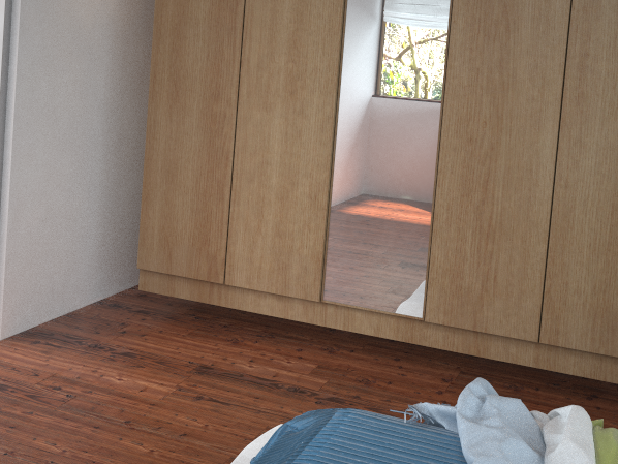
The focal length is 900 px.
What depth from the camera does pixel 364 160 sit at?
3.67 metres

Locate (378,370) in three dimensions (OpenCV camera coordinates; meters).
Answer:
(0.28, 0.55, 3.76)

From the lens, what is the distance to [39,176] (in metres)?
3.75

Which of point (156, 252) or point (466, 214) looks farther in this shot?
point (156, 252)

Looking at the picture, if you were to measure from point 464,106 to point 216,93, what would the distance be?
1.07 metres

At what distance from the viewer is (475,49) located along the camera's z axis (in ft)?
11.3

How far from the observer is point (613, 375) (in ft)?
11.5

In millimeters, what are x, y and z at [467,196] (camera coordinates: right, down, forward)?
(614, -140, 3540)

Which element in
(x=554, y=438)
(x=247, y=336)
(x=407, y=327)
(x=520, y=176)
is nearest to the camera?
(x=554, y=438)

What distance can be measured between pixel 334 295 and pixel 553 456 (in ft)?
5.66

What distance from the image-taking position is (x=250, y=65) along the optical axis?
3.76 metres

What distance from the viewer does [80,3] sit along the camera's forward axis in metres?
3.80

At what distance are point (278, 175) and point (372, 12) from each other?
783 mm

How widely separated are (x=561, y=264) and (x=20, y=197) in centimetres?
214

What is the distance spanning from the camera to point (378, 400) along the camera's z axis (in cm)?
345

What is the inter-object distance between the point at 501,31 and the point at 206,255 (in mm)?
1575

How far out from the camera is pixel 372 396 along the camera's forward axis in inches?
137

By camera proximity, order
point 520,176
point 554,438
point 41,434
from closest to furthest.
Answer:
point 554,438
point 41,434
point 520,176

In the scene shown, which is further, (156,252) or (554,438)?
(156,252)

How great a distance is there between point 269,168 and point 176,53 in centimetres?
66

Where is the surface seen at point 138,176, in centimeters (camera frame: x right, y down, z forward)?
(-86, -28, 452)

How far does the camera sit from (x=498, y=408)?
2392 millimetres

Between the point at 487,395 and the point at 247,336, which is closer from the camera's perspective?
the point at 487,395
